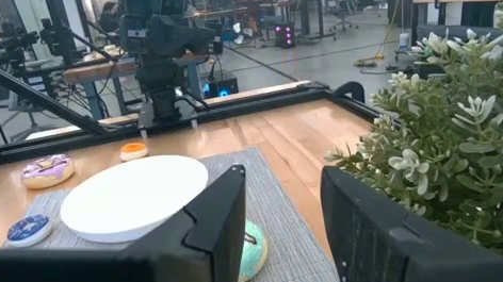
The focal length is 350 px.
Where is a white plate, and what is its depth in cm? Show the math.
Location: (132, 196)
Endpoints: (70, 229), (201, 164)
Size in the image = √((201 − 70)² + (229 − 164)²) = 146 px
Physical size ≈ 19.8 cm
Distance = focal length × physical size ÷ size in the image = 350 × 19.8 ÷ 146 = 47.5 cm
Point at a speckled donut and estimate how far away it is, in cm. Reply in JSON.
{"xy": [49, 169], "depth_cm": 57.1}
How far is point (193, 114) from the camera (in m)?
0.767
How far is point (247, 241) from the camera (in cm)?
33.6
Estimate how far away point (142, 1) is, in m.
0.577
